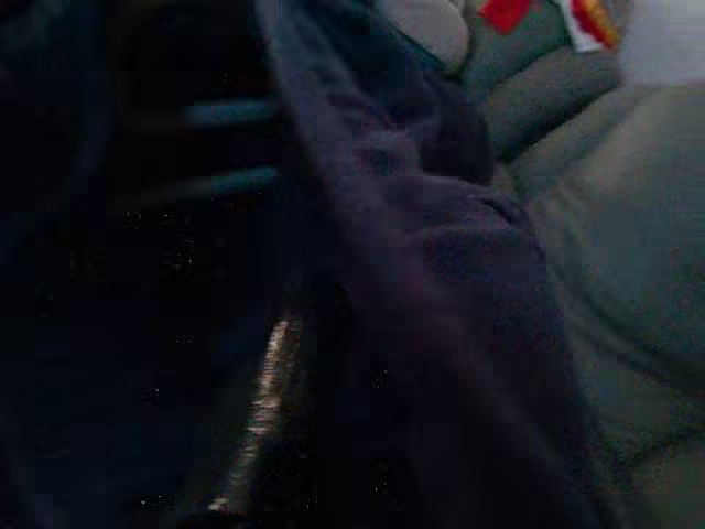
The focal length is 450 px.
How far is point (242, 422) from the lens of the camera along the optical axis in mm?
62

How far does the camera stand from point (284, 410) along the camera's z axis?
65mm

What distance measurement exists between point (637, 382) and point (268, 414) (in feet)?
2.520

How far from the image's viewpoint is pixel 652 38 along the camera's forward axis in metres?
0.884

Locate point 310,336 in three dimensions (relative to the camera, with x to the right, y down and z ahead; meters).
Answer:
(-0.007, 0.013, 0.074)

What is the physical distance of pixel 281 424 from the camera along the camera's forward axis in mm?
64

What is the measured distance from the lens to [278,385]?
66 mm

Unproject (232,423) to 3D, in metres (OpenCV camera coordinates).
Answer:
(-0.017, 0.023, 0.062)

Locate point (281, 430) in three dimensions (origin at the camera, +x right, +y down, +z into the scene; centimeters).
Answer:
(-1.0, 2.4, 6.3)

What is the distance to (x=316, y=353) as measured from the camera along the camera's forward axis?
0.076m

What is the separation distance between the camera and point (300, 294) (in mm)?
79

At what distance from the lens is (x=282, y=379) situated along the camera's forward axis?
0.067m

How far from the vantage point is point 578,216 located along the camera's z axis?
79.5 cm
